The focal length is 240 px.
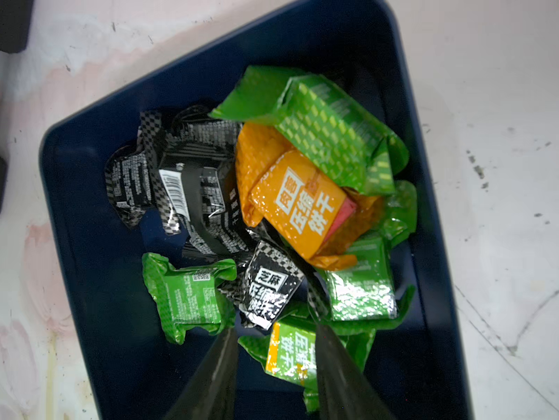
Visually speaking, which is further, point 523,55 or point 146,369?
point 146,369

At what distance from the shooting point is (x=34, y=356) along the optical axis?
0.809 ft

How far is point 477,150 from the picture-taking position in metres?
0.12

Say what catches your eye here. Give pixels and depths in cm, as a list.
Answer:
- heaped cookies [297,203]: 10.4 cm
- green packet [291,354]: 13.3 cm
- navy storage box [86,254]: 14.0 cm

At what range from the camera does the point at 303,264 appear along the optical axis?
0.419 ft

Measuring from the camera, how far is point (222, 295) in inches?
5.89

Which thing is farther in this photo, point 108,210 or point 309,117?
point 108,210

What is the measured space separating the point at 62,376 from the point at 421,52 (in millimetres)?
394

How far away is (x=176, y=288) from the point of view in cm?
15.6

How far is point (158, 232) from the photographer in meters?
0.18

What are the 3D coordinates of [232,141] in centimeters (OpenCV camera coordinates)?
(-2.6, -3.5, 12.8)

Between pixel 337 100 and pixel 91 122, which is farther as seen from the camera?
pixel 91 122

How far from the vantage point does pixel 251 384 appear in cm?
16.9

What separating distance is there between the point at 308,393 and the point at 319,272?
7.5cm

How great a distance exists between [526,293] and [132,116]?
225mm

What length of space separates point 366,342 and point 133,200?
0.534 ft

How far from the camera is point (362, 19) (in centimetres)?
8.8

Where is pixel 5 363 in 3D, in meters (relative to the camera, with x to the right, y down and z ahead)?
(-0.317, 0.165, 0.264)
